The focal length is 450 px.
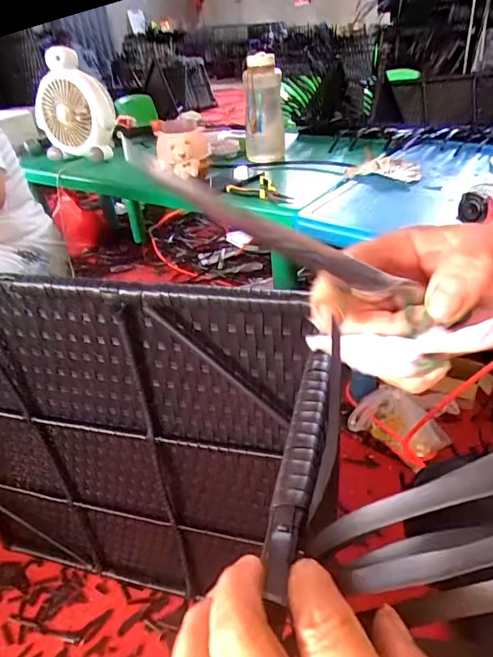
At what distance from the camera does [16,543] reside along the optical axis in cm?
87.5

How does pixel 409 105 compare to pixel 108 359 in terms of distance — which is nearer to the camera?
pixel 108 359

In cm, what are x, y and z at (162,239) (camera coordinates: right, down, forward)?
(-41.1, -43.6, 221.6)

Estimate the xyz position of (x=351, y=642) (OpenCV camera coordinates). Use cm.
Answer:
(3.1, 9.4, 13.5)

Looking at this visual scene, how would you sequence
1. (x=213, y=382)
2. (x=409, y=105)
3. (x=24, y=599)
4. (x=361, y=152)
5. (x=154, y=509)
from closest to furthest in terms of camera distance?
1. (x=213, y=382)
2. (x=154, y=509)
3. (x=24, y=599)
4. (x=361, y=152)
5. (x=409, y=105)

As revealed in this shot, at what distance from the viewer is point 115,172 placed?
1.349 meters

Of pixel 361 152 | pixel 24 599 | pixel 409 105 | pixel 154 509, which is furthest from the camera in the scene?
pixel 409 105

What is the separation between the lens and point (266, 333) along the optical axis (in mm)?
427

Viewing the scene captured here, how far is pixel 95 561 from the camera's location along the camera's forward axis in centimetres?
83.1

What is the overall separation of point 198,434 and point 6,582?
1.986ft

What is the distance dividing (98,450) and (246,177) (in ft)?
2.728

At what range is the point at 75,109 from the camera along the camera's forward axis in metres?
1.398

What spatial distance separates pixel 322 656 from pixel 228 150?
4.461 ft

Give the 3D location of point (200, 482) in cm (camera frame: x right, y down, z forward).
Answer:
(-6.0, 20.3, 59.3)

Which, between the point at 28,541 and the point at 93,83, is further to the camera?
the point at 93,83

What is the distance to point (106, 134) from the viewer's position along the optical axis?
56.90 inches

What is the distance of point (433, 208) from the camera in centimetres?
88.8

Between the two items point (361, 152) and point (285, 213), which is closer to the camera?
point (285, 213)

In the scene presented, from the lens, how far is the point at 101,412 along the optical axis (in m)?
0.570

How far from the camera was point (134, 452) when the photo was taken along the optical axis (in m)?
0.602

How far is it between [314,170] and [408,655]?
1.160 meters

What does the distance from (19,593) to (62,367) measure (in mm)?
560

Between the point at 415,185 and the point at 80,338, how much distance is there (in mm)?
774
